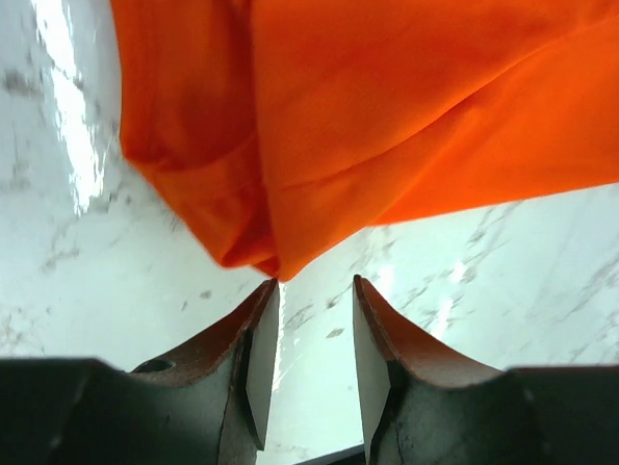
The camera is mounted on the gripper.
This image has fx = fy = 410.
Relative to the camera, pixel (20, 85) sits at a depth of 5 in.
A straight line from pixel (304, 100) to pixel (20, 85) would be 4 in long.
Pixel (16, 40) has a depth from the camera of 5 in.
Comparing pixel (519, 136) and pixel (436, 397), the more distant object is pixel (519, 136).
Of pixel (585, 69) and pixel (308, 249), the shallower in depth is pixel (308, 249).
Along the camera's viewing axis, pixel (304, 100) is 6 in out.
